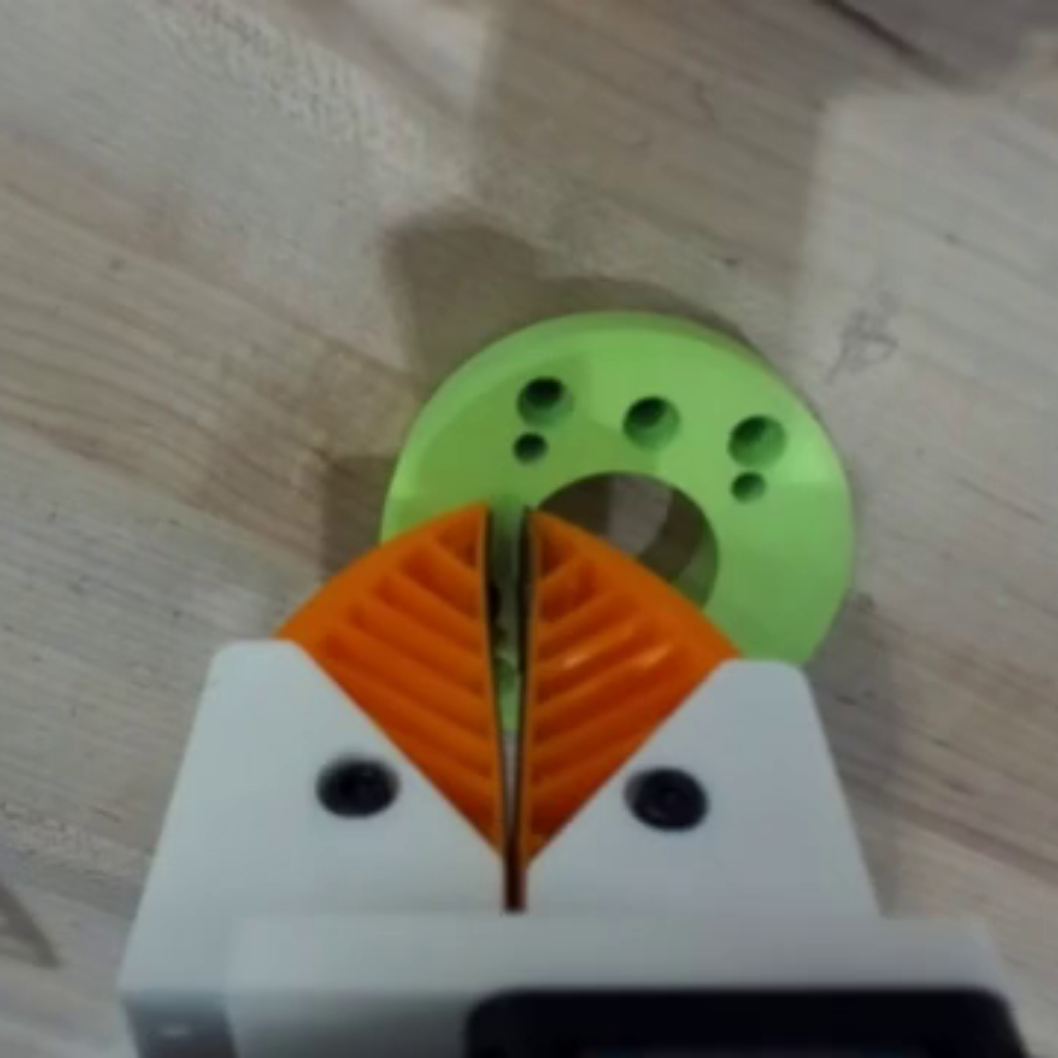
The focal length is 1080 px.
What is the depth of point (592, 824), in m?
0.111
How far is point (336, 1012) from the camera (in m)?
0.090
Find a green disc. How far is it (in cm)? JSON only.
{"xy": [712, 486], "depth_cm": 21.4}
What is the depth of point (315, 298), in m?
0.209
